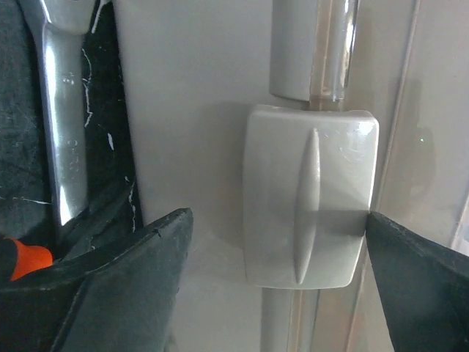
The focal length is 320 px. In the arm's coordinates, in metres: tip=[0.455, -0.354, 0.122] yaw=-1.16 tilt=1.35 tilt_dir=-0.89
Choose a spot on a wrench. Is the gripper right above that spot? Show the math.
Wrench: at (65, 110)
Going straight down, the gripper lands at: (277, 216)
Gap right in the image ≈ -0.002 m
Gap up in the image ≈ 0.045 m
Image right, in the arm's axes = (cos(yaw), sin(yaw)) = (cos(-1.16), sin(-1.16)) = (0.399, -0.917)
Image up, in the arm's axes = (-sin(yaw), cos(yaw)) = (0.917, 0.399)
Move = gap right × image right + gap up × image up = -0.002 × (0.399, -0.917) + 0.045 × (0.917, 0.399) = (0.040, 0.020) m
New position = tip + move = (0.455, -0.354) + (0.040, 0.020) = (0.495, -0.334) m
Length of the move = √(0.040² + 0.020²) = 0.045 m
Lined up (within 0.02 m)? 0.045 ≥ 0.02, so no
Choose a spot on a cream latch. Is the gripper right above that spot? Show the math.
Cream latch: at (308, 196)
Going straight down, the gripper lands at: (277, 216)
Gap right in the image ≈ -0.003 m
Gap up in the image ≈ 0.016 m
Image right, in the arm's axes = (cos(yaw), sin(yaw)) = (cos(-1.16), sin(-1.16)) = (0.399, -0.917)
Image up, in the arm's axes = (-sin(yaw), cos(yaw)) = (0.917, 0.399)
Move = gap right × image right + gap up × image up = -0.003 × (0.399, -0.917) + 0.016 × (0.917, 0.399) = (0.013, 0.009) m
New position = tip + move = (0.455, -0.354) + (0.013, 0.009) = (0.468, -0.345) m
Length of the move = √(0.013² + 0.009²) = 0.016 m
Lined up (within 0.02 m)? 0.016 < 0.02, so yes
